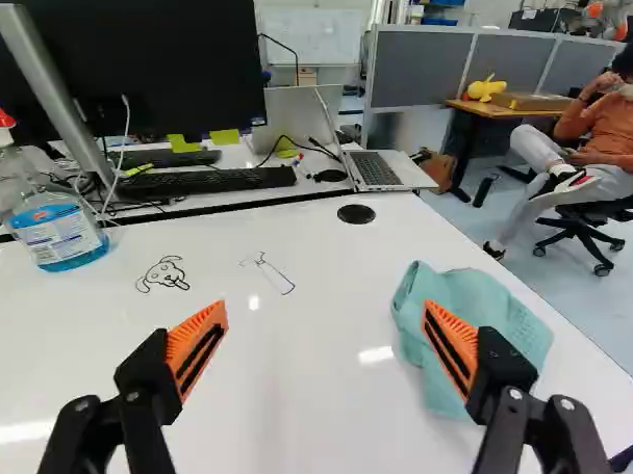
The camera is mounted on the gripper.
Which is more close to camera, the point at (x=585, y=149) or the point at (x=305, y=400)?
a: the point at (x=305, y=400) b: the point at (x=585, y=149)

a

How much distance separates the camera from the point at (x=494, y=253)?
a: 153 cm b: 98 cm

a

How much depth separates the point at (x=545, y=187) from the point at (x=355, y=56)?
a: 360 cm b: 605 cm

a

Distance of the point at (x=250, y=218) from the lens?
a: 58 cm b: 92 cm c: 235 cm d: 147 cm

a

Find the depth of the point at (x=529, y=140).
a: 250 cm b: 140 cm c: 44 cm d: 78 cm

b

